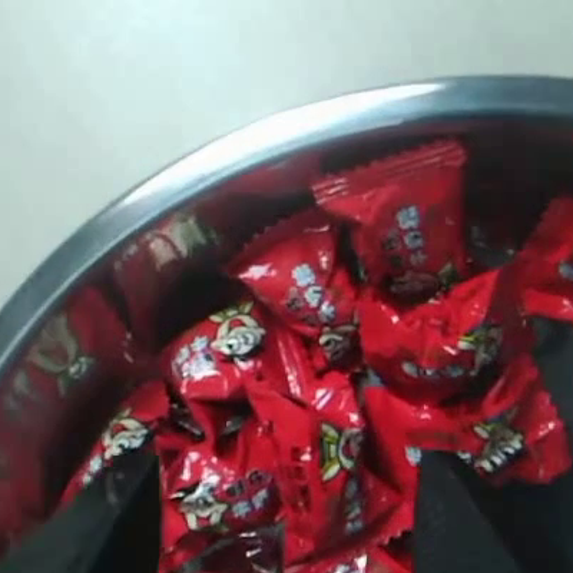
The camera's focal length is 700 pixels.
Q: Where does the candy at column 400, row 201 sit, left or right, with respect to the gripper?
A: Right
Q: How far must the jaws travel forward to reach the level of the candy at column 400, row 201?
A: 3.0 centimetres
